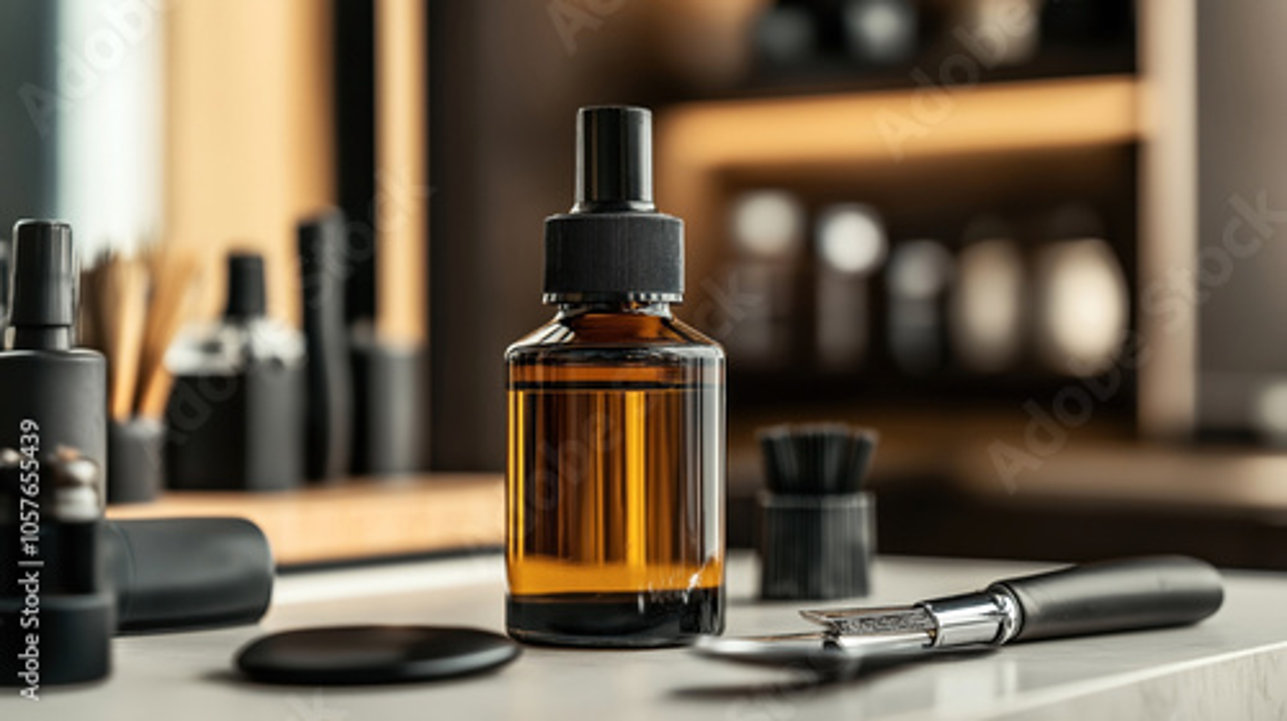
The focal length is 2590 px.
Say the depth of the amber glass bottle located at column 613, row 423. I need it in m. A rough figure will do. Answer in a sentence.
The distance between the lens and the amber glass bottle located at column 613, row 423 is 0.50 m.
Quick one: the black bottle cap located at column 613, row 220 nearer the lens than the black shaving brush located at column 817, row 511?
Yes
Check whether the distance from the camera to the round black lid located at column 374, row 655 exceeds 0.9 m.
No
